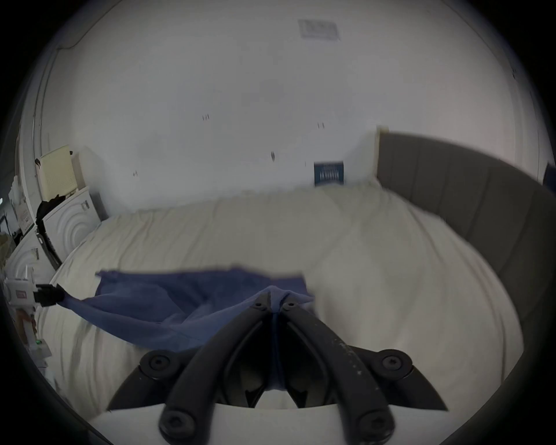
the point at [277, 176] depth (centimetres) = 90.3
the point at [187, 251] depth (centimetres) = 44.9
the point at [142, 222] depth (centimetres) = 69.1
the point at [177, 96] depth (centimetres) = 63.5
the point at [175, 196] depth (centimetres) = 94.1
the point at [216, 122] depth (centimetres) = 74.0
